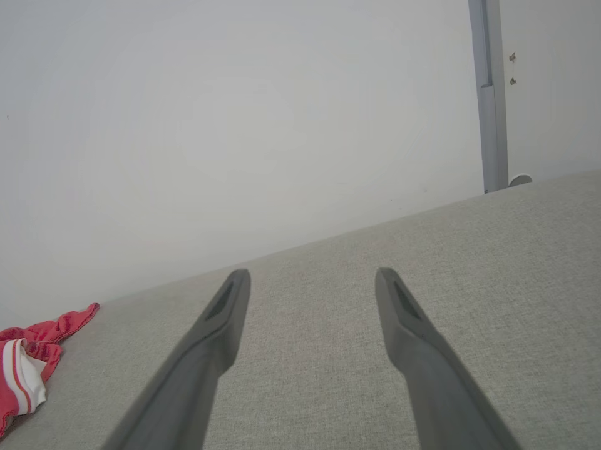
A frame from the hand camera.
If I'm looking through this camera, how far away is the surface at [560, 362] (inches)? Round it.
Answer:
Close to 7 inches.
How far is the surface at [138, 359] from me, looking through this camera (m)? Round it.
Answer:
It's 0.35 metres away.
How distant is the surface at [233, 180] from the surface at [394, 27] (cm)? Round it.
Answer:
About 35 centimetres, straight-line.
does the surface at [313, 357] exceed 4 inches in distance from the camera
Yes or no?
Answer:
Yes
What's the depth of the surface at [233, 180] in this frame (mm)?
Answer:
Somewhere near 556 millimetres.
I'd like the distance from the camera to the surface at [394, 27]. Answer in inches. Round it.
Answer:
It's roughly 18 inches from the lens.
